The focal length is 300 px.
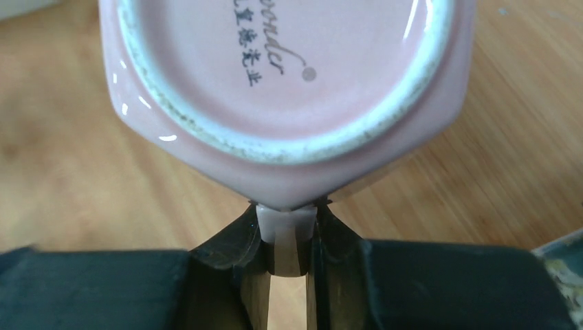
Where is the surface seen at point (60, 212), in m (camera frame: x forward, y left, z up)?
(0.269, 0.210, -0.045)

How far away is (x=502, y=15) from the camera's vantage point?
0.140 metres

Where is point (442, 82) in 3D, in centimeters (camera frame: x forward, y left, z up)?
(7.1, -3.7, 2.0)

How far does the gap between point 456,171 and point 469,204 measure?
0.69 inches

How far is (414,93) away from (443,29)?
0.63 inches

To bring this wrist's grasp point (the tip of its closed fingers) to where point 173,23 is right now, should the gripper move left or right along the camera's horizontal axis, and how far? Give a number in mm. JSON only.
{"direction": "left", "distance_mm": 21}

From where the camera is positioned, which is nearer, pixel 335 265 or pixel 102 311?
pixel 102 311

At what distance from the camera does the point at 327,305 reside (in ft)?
0.242

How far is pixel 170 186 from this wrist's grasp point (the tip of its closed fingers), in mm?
108

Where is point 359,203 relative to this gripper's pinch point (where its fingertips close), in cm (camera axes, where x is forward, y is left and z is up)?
(1.9, -4.6, -0.5)

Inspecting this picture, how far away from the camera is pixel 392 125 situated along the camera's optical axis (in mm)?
68

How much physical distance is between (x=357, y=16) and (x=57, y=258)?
7.2 cm

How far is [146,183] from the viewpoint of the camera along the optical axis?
0.228 m

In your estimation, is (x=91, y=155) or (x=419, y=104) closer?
(x=419, y=104)

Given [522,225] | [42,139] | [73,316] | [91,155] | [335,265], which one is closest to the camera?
[73,316]

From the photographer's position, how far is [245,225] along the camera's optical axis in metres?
0.099

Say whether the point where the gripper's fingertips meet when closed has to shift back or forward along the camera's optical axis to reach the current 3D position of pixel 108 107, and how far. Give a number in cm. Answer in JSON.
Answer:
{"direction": "forward", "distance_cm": 9.2}

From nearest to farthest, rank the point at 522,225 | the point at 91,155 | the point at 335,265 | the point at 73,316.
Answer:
the point at 73,316, the point at 335,265, the point at 522,225, the point at 91,155

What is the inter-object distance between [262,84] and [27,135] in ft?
1.073

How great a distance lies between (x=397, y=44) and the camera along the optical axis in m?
0.069

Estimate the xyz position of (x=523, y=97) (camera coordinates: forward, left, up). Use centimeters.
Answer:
(13.8, -11.1, 3.1)

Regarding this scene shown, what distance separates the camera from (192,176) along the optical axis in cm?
21.1

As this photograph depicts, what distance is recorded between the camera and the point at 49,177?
0.273 metres

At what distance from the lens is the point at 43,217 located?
278 millimetres

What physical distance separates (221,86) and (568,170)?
15.8 cm

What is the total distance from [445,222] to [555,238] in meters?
0.045
